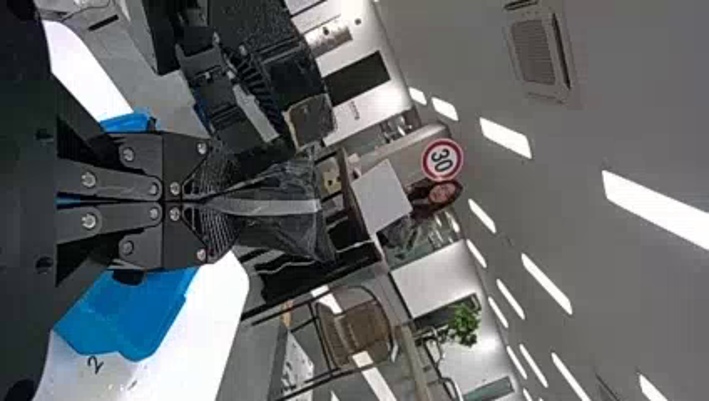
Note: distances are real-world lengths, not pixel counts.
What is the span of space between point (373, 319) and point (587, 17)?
244.8cm

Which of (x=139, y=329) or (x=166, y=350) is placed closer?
(x=139, y=329)

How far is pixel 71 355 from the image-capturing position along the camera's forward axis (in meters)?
0.379

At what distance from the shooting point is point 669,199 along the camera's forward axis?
2246 millimetres

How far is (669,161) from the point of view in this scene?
84.79 inches

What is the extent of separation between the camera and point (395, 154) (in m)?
6.531

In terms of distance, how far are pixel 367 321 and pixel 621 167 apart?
215.4cm

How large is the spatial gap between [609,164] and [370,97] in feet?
17.986

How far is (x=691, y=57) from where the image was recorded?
1.779 metres

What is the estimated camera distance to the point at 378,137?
25.906ft

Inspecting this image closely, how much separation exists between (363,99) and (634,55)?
587.7 centimetres

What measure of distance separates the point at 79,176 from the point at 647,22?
259.7 centimetres

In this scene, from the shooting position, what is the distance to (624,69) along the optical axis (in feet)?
7.189

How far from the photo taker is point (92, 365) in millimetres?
396

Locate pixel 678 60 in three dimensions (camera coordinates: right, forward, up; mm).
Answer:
(1631, 1851, 709)

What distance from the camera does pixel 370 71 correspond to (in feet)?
24.280

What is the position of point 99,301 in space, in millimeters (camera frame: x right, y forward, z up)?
(-310, 429, -123)

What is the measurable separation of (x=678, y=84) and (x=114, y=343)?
2.567 metres

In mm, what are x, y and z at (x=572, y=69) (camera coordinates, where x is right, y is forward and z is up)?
(1558, 2642, 952)

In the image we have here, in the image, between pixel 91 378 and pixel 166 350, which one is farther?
pixel 166 350
